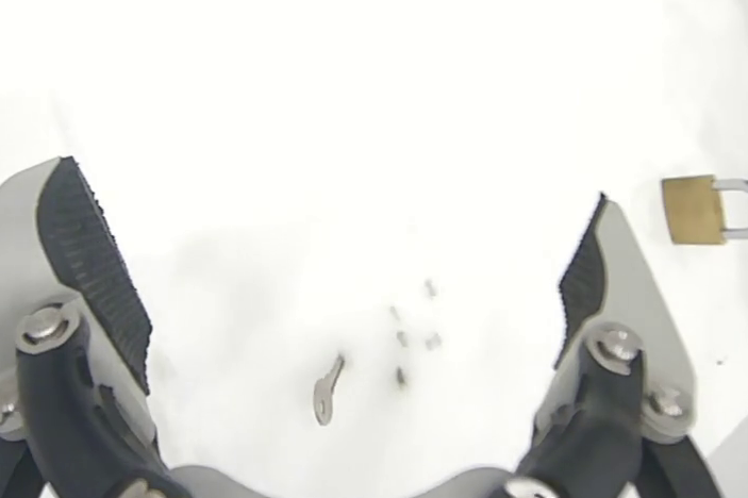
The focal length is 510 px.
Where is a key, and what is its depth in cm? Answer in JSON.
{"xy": [326, 388], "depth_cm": 23.3}
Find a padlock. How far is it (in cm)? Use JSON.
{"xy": [691, 214], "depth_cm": 32.0}
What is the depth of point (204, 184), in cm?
22.0
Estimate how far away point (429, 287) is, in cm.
25.8
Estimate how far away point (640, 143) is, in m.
0.332
